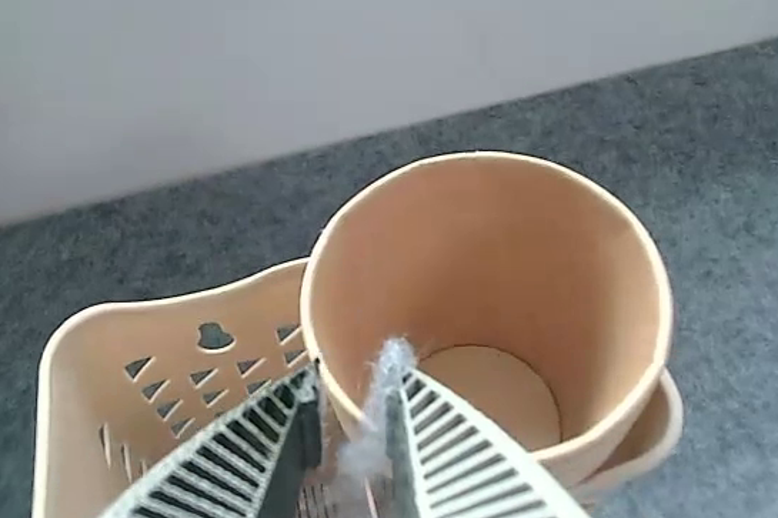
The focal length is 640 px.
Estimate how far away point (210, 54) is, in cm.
36.4
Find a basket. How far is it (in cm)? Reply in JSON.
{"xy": [134, 376], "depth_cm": 20.0}
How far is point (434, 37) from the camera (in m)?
0.391
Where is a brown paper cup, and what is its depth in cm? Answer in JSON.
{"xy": [521, 283], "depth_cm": 18.4}
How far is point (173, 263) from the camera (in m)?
0.387
